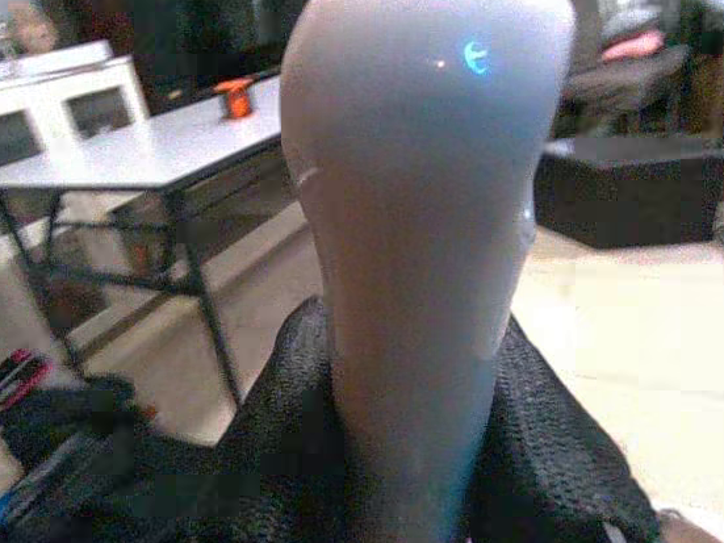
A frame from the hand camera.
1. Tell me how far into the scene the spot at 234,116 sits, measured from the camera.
48.9 in
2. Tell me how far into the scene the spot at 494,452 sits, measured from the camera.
2.5 in
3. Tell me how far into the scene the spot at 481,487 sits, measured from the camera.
2.6 in
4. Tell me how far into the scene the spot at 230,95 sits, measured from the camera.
48.1 in
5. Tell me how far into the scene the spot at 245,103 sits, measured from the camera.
48.6 in
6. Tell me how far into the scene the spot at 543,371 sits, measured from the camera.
2.8 in
